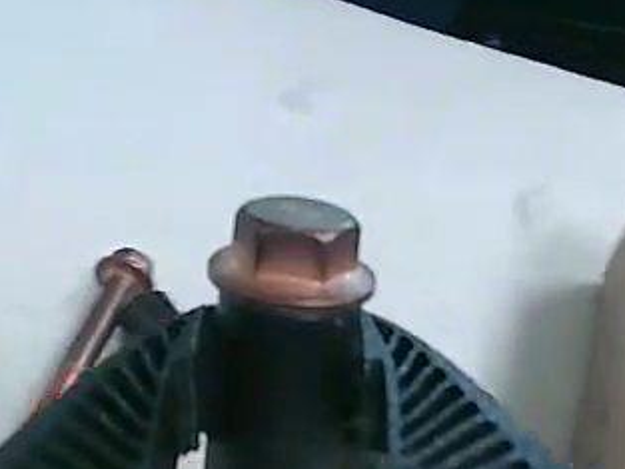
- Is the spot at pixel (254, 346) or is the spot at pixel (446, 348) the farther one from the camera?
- The spot at pixel (446, 348) is the more distant one.
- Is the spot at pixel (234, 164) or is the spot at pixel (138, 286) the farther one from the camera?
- The spot at pixel (234, 164) is the more distant one.
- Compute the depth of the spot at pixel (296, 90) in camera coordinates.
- Looks like 43.2 cm.
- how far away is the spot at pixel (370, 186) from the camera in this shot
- Roughly 38.1 cm from the viewpoint.
